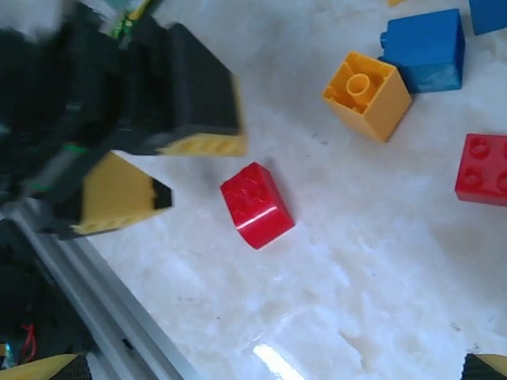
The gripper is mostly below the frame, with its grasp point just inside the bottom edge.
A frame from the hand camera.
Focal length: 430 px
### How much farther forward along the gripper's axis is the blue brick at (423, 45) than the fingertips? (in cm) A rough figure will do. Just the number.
18

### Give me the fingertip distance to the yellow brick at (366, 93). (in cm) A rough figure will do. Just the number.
18

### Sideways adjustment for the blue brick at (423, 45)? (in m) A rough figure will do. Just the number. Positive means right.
+0.08

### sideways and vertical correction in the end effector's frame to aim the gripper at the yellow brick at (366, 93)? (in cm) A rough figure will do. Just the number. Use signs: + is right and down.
[+5, -3]

